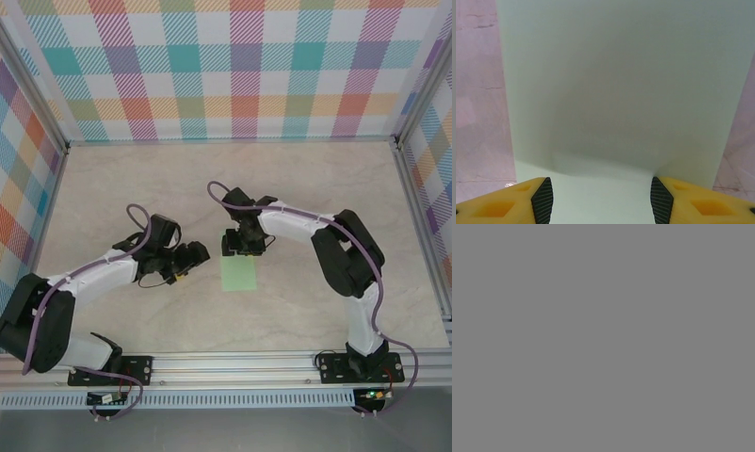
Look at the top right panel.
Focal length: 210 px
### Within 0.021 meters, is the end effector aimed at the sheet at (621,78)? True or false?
False

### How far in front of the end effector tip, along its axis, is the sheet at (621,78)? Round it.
Along the gripper's pointing direction, the sheet at (621,78) lies ahead of the fingertips by 0.01 meters.

